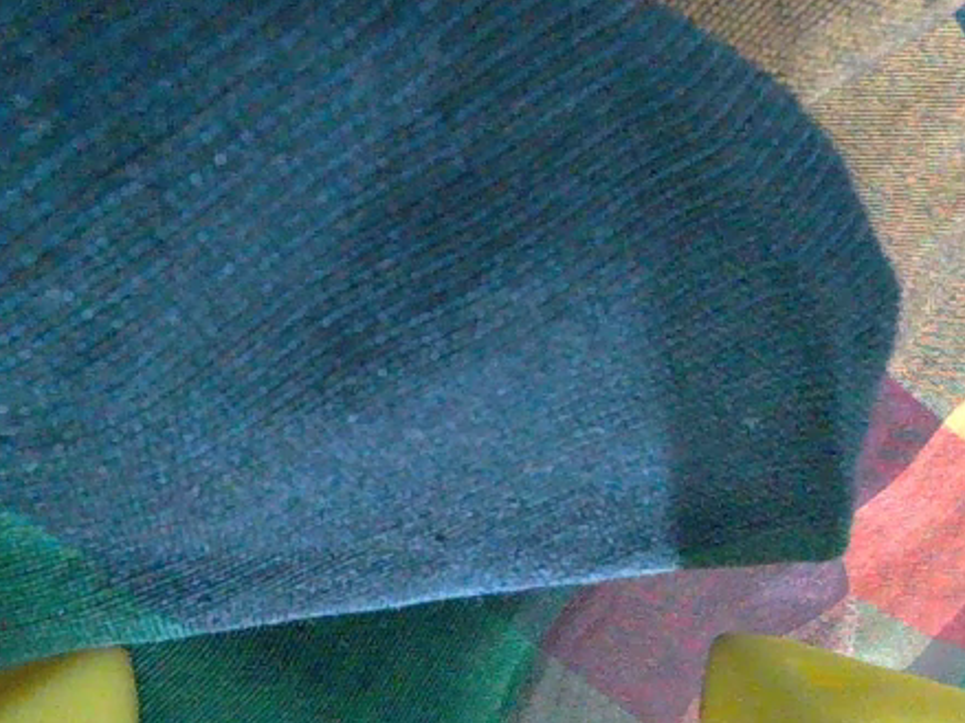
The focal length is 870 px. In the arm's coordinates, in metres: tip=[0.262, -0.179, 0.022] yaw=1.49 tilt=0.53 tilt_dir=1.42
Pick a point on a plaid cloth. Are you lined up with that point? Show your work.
Plaid cloth: at (614, 86)
Spot straight below the gripper: (380, 640)
Error right in the image ≈ 0.019 m
Error up in the image ≈ 0.061 m
Image right, in the arm's axes = (cos(yaw), sin(yaw)) = (cos(1.49), sin(1.49)) = (0.081, 0.997)
Image up, in the arm's axes = (-sin(yaw), cos(yaw)) = (-0.997, 0.081)
Move = error right × image right + error up × image up = 0.019 × (0.081, 0.997) + 0.061 × (-0.997, 0.081) = (-0.059, 0.024) m
Target = tip + move = (0.262, -0.179) + (-0.059, 0.024) = (0.203, -0.155) m
Length of the move = √((-0.059)² + 0.024²) = 0.064 m
Lined up (within 0.02 m)? 0.064 ≥ 0.02, so no
